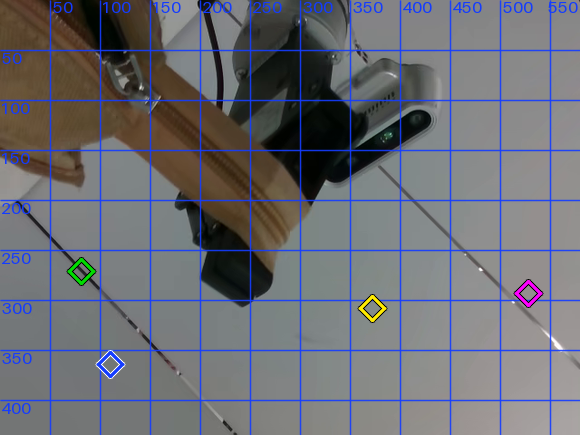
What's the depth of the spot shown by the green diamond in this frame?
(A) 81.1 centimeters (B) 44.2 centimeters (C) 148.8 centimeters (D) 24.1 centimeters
A
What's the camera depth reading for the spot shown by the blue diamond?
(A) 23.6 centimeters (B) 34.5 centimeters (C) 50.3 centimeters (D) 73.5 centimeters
D
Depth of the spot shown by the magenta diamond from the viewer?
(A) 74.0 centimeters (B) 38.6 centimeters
A
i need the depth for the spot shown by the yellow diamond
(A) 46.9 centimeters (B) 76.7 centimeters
B
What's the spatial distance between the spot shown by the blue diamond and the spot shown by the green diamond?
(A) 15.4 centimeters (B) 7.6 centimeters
A
